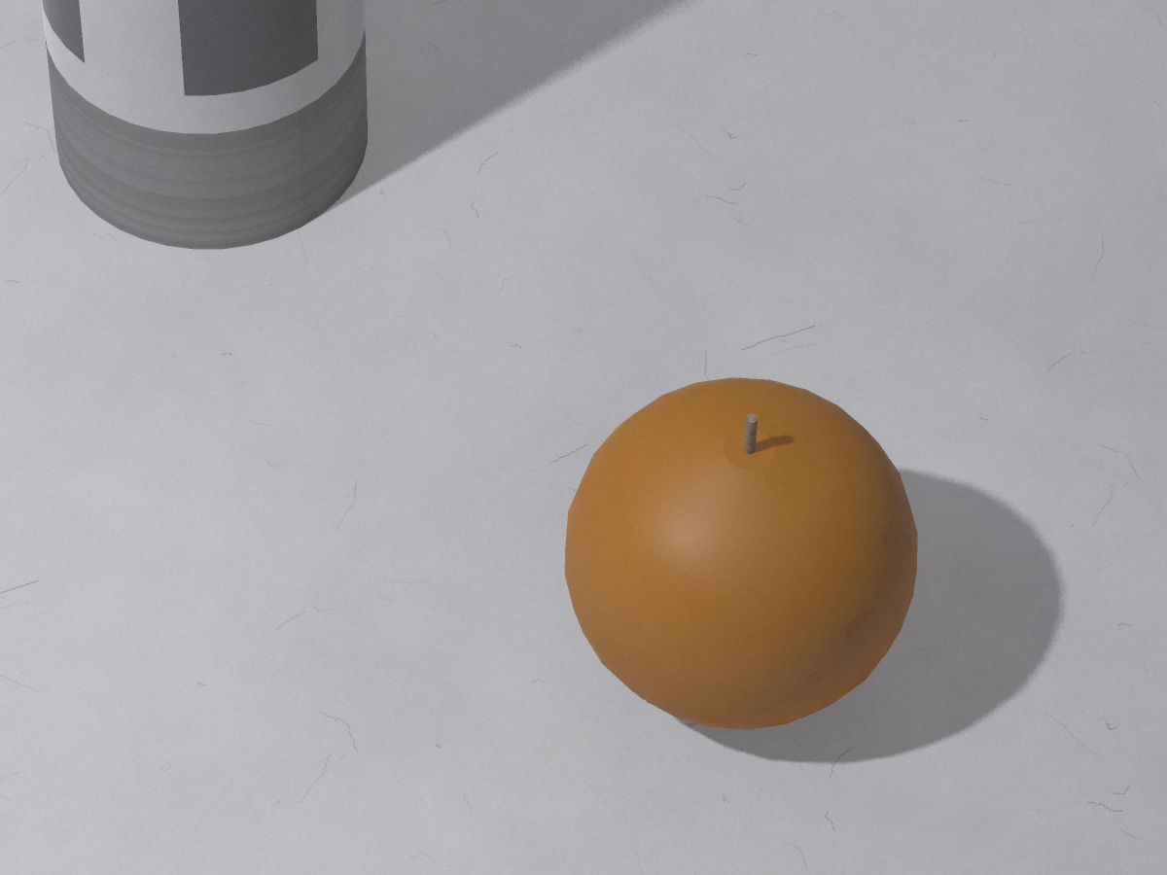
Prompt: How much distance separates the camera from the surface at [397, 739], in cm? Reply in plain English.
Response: Depth: 94.5 cm.

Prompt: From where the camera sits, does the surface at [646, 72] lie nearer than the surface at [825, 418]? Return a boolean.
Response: False

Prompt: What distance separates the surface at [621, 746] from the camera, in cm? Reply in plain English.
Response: 94.5 cm from the camera.

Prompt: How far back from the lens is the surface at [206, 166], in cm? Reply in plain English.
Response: Close to 101.3 cm.

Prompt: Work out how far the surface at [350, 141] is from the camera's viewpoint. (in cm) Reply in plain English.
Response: It's roughly 103.8 cm from the lens.

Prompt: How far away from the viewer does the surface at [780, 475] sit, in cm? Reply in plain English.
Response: Close to 90.5 cm.

